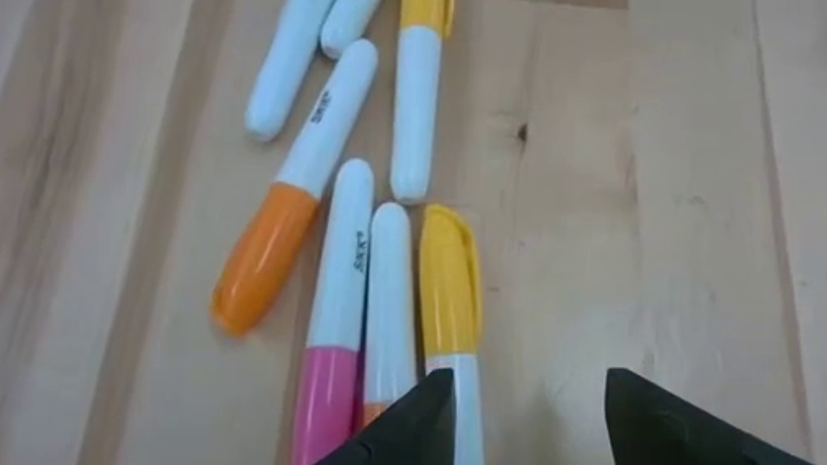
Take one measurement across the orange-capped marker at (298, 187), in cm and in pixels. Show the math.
Physical span ≈ 1.2 cm
Opposite edges: (278, 176), (320, 200)
Apparent span = √((320 - 278)² + (200 - 176)²) = 48 px
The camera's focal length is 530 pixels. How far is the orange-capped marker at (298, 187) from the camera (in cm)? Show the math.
Depth = focal length · physical span / apparent span = 530 · 1.2 / 48 = 13.2 cm
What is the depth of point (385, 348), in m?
0.122
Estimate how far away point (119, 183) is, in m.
0.138
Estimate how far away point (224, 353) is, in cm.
12.8
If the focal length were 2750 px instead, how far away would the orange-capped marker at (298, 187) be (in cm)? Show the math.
Depth = focal length · physical span / apparent span = 2750 · 1.2 / 48 = 68.8 cm
